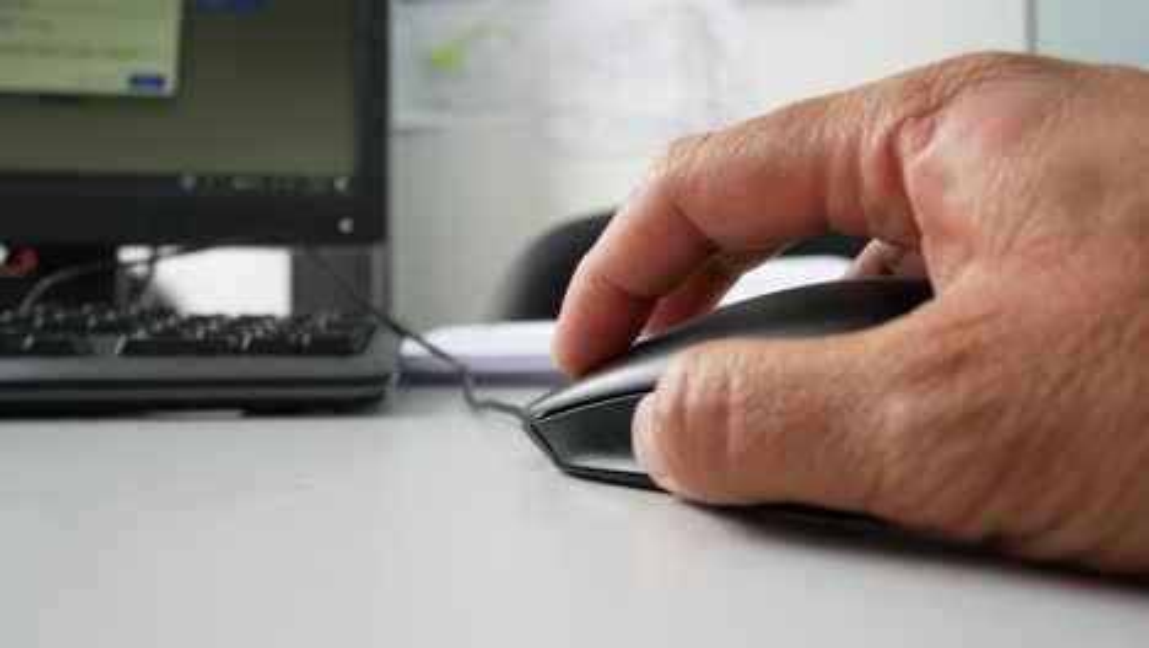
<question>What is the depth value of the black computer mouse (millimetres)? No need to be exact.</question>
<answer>283</answer>
